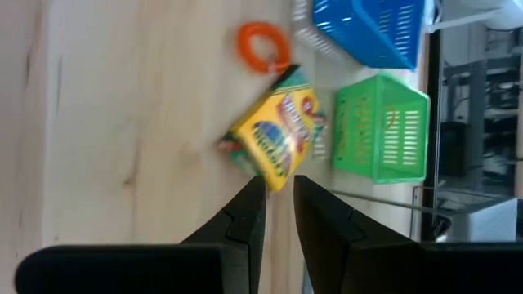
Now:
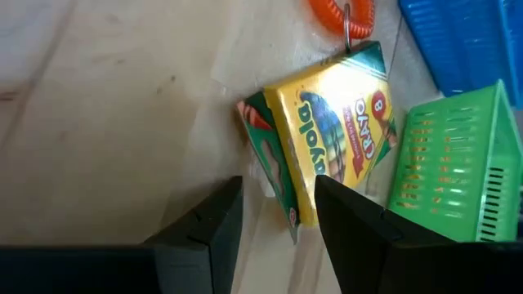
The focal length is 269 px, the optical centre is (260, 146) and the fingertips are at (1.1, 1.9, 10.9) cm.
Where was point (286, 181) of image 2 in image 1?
[256, 171]
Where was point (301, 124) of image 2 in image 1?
[257, 140]
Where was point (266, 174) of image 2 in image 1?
[244, 172]
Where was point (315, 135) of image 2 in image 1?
[267, 143]
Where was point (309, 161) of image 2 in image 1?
[266, 158]
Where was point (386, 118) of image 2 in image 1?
[314, 111]
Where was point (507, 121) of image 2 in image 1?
[399, 85]
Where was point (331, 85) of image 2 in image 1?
[270, 110]
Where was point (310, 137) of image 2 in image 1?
[264, 145]
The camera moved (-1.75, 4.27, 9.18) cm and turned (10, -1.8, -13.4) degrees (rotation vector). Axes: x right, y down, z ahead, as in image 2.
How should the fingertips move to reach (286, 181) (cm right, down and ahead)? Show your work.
In image 1: (256, 171)
Lens distortion: small
With the camera's turn undone = (256, 171) rotated by (-10, 1.8, 13.4) degrees = (253, 219)
Parallax in y = 219 - 181 = 38 px
Pixels from centre = 219 - 146 = 73 px
Depth = (focal length * move down - pixels from centre * move ahead) / parallax = (269 * 4.27 - 73 * 9.18) / 38 = (1148.63 - 670.14) / 38 = 478.49 / 38 = 12.6 cm
Right of the camera = (x - centre x) * depth / focal length = (286 - 260) * 12.6 / 269 = 1.2 cm
Down from the camera = (y - centre y) * depth / focal length = (181 - 146) * 12.6 / 269 = 1.6 cm
From the fingertips = (right, down, depth) - fingertips = (1.2, 1.6, 12.6) - (1.1, 1.9, 10.9) = (0.1, -0.3, 1.7) cm
Is that point where the fingertips would close? no
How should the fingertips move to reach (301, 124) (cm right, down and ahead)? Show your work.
In image 1: (257, 140)
Lens distortion: small
With the camera's turn undone = (257, 140) rotated by (-10, 1.8, 13.4) degrees = (261, 187)
Parallax in y = 187 - 124 = 63 px
Pixels from centre = 187 - 146 = 41 px
Depth = (focal length * move down - pixels from centre * move ahead) / parallax = (269 * 4.27 - 41 * 9.18) / 63 = (1148.63 - 376.38) / 63 = 772.25 / 63 = 12.3 cm
Right of the camera = (x - centre x) * depth / focal length = (301 - 260) * 12.3 / 269 = 1.9 cm
Down from the camera = (y - centre y) * depth / focal length = (124 - 146) * 12.3 / 269 = -1.0 cm
From the fingertips = (right, down, depth) - fingertips = (1.9, -1.0, 12.3) - (1.1, 1.9, 10.9) = (0.8, -2.9, 1.4) cm
Is that point where the fingertips would close? no
